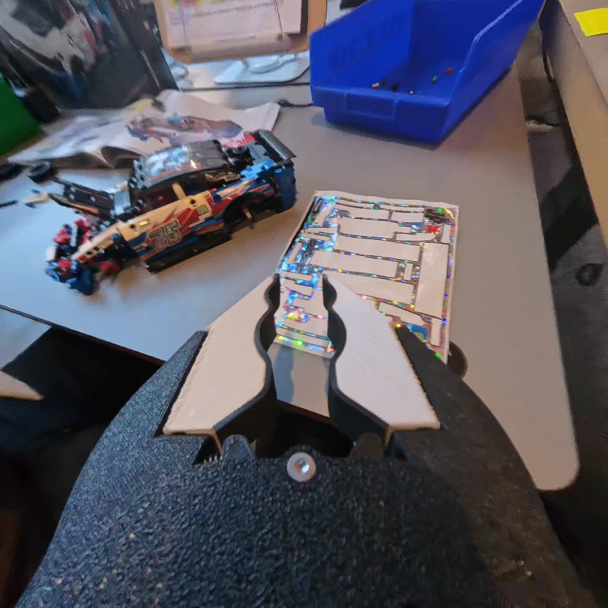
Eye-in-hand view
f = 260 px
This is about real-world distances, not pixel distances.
Length of the straight line joining the spot at (492,207) and the spot at (443,564)?
Answer:
31.2 cm.
Of the spot at (570,79) and the spot at (31,362), which sits deeper in the scene?
Answer:
The spot at (31,362).
How far is the spot at (570,79) to the spot at (31,362)?
Answer:
69.5 cm.
The spot at (42,92) closer than 30 cm to the lens? (yes/no)
Answer:
No.
Give me the range from the camera to the spot at (237,154).
Answer:
28.6 cm.
